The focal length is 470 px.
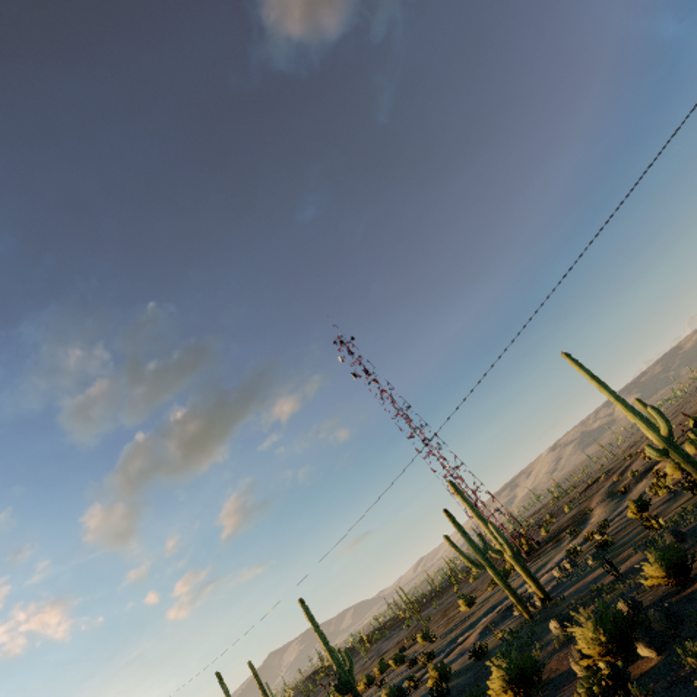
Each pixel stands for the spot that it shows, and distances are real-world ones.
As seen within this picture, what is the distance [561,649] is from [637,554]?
9211 millimetres

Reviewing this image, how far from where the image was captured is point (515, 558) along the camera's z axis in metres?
32.2

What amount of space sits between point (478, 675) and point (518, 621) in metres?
7.15

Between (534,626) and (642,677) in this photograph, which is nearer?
(642,677)

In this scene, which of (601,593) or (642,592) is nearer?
(642,592)

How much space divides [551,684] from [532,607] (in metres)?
18.2

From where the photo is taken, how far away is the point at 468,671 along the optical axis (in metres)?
28.4

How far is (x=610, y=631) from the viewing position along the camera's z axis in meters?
14.5

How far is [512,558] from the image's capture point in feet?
106

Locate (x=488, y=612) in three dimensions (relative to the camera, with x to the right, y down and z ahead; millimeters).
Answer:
(14934, 28472, 49396)

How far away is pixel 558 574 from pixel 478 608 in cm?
2929

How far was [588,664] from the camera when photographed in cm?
1576

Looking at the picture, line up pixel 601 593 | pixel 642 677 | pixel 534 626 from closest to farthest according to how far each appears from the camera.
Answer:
pixel 642 677 → pixel 601 593 → pixel 534 626

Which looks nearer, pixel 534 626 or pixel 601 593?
pixel 601 593

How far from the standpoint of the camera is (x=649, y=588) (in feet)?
65.2

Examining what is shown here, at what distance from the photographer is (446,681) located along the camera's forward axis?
2855 centimetres

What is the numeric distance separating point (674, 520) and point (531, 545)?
57477mm

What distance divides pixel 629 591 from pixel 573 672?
263 inches

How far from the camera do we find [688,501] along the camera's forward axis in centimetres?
3043

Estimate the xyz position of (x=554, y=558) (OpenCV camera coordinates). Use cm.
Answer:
(2390, 2473, 5428)

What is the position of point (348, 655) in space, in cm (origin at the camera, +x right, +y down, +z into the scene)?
(-2, 2103, 3107)

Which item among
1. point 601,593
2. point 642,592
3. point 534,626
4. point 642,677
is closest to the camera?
point 642,677

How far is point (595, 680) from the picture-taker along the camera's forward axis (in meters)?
12.7
